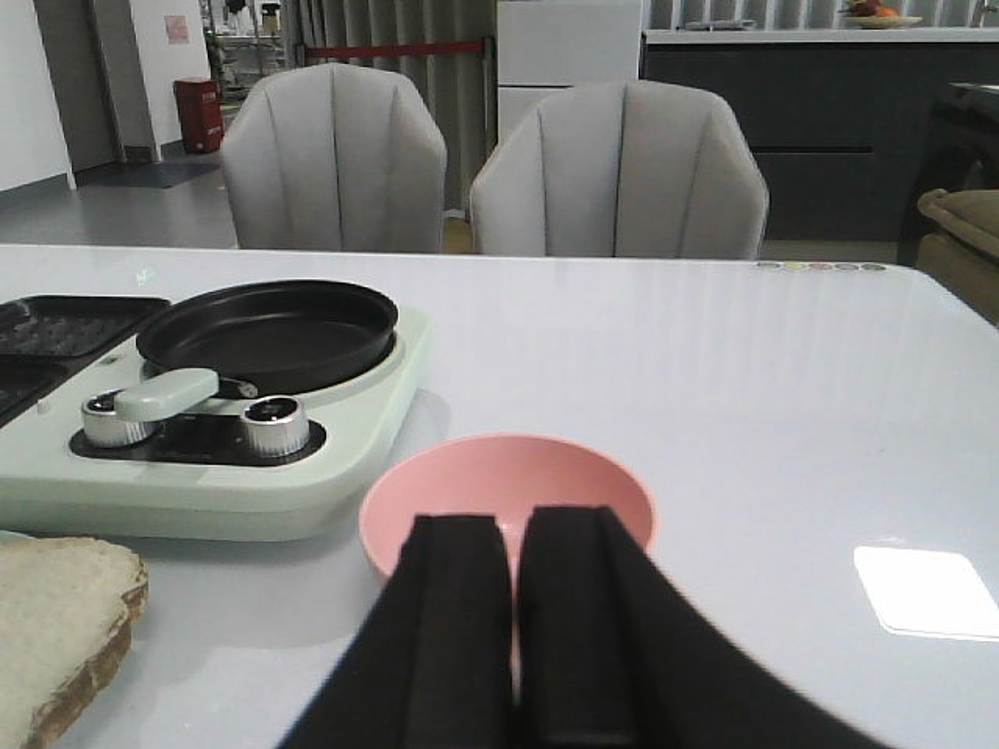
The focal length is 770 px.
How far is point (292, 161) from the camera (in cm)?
173.0
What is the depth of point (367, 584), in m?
0.386
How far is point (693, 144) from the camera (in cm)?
125.3
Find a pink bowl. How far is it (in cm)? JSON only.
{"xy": [490, 475], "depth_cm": 40.0}
